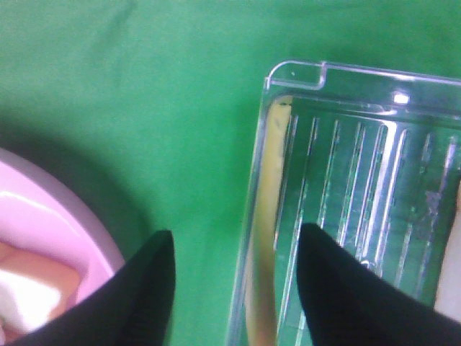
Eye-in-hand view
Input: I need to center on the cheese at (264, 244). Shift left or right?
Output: I'm going with right.
